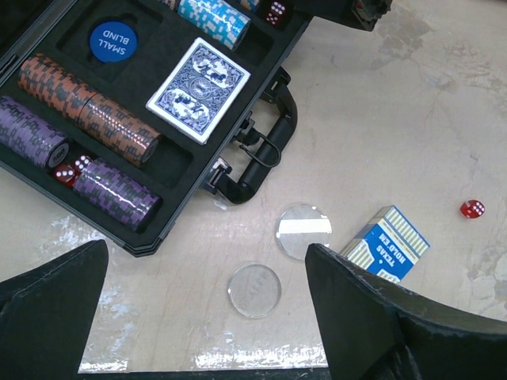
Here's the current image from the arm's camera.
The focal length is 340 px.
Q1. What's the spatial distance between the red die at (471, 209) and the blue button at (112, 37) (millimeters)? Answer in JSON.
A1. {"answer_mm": 467}

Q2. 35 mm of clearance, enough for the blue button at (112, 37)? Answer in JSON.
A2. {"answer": false}

